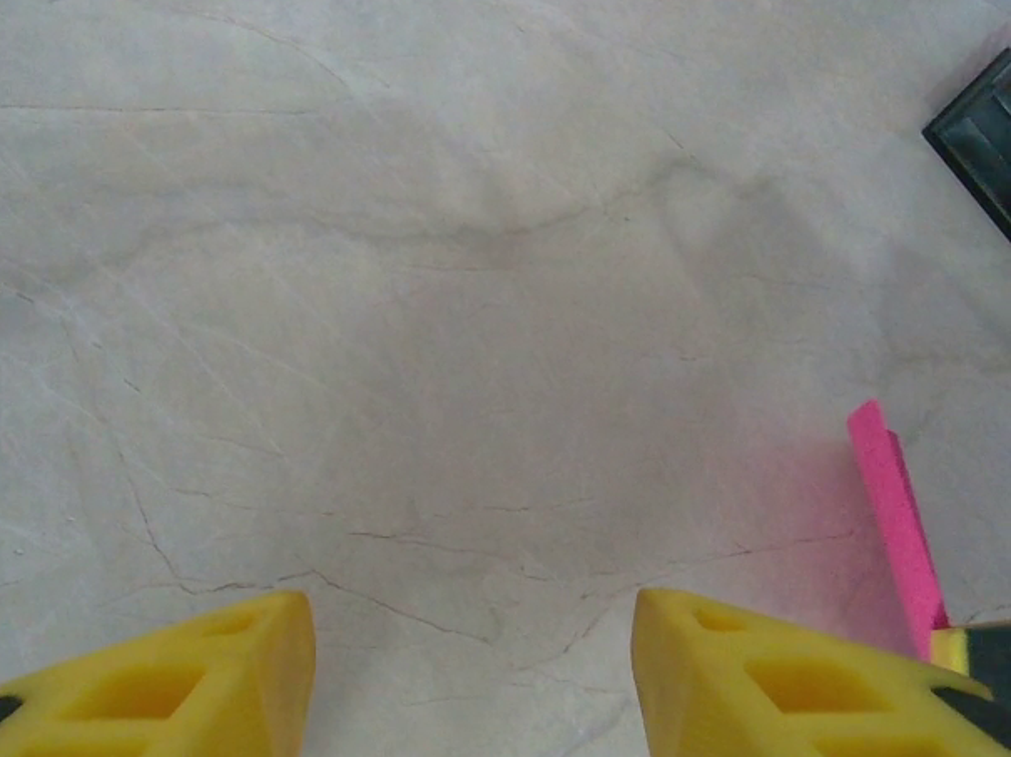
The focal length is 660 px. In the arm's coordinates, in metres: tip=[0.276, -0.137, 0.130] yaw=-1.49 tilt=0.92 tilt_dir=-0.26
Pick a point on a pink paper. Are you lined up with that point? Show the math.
Pink paper: pixel (916, 567)
Spot straight below the gripper: (313, 639)
Gap right in the image ≈ 0.195 m
Gap up in the image ≈ 0.022 m
Image right, in the arm's axes = (cos(yaw), sin(yaw)) = (cos(-1.49), sin(-1.49)) = (0.081, -0.997)
Image up, in the arm's axes = (-sin(yaw), cos(yaw)) = (0.997, 0.081)
Move = gap right × image right + gap up × image up = 0.195 × (0.081, -0.997) + 0.022 × (0.997, 0.081) = (0.038, -0.193) m
New position = tip + move = (0.276, -0.137) + (0.038, -0.193) = (0.314, -0.330) m
Length of the move = √(0.038² + (-0.193)²) = 0.197 m
Lined up (within 0.02 m)? 0.197 ≥ 0.02, so no
